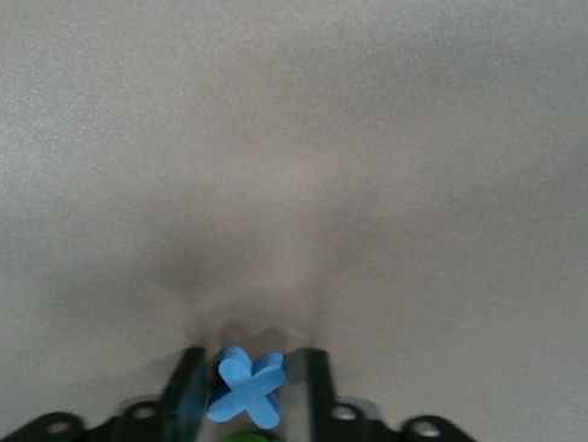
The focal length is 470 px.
[request] the depth at point column 403, row 367? No need to be exact.
[reply] 16 centimetres
[request] What is the distance between the camera and point column 155, row 231? No need to be exact.
[reply] 14 centimetres
[request] Say the depth of point column 362, row 425. No need to be exact.
[reply] 11 centimetres
[request] what depth is point column 269, row 196 at
No need to be exact.
[reply] 14 centimetres
[request] What depth does the camera see point column 470, row 227 at? No need to be exact.
[reply] 15 centimetres
[request] What's the distance from my viewpoint to point column 1, row 122? No need to be exact.
[reply] 13 centimetres
[request] distance from camera to point column 475, row 95? No need to be exact.
[reply] 14 centimetres
[request] how far point column 475, row 95 from point column 1, row 122
No need to be exact.
[reply] 14 centimetres
